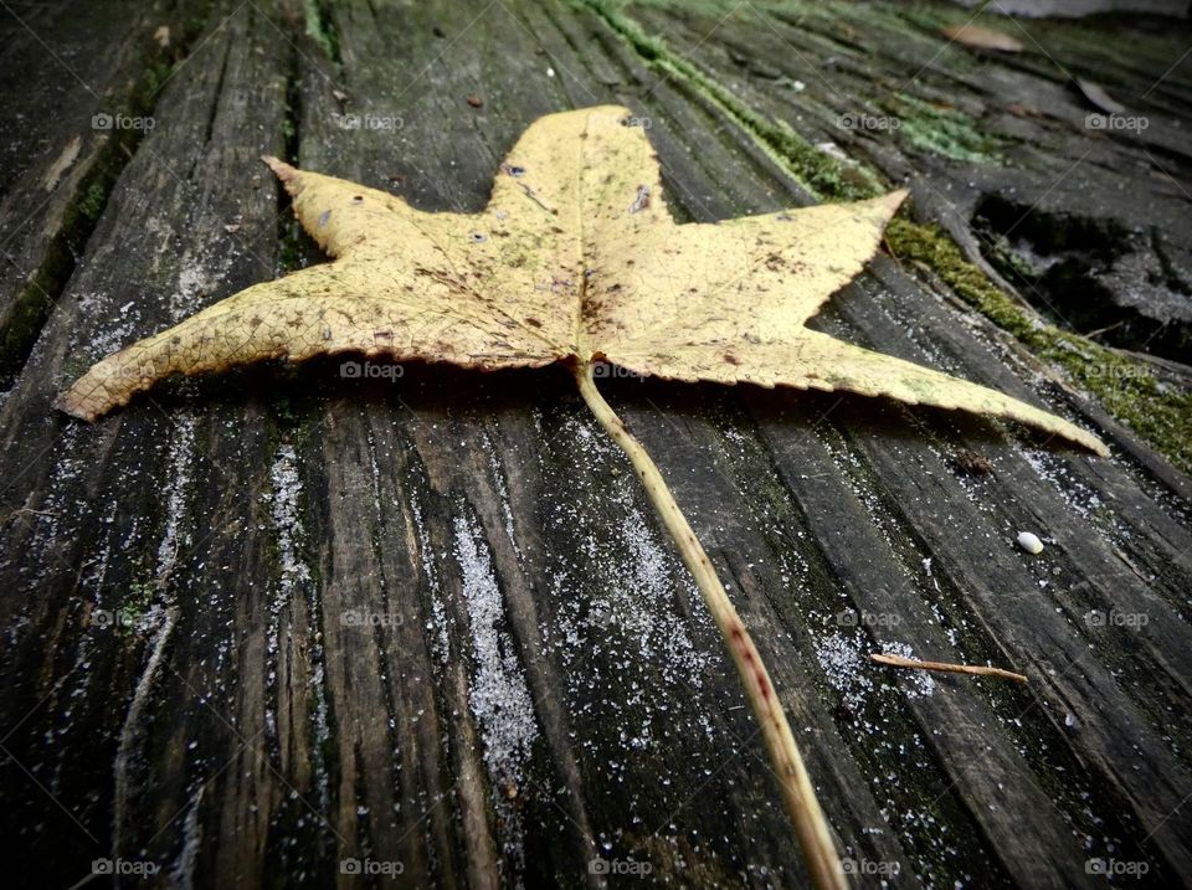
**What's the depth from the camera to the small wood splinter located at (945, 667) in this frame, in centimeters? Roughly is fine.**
Around 8 centimeters.

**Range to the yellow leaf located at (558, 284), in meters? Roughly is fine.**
Roughly 0.10 meters from the viewpoint.

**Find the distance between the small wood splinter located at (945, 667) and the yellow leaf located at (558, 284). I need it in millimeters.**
~64 millimeters

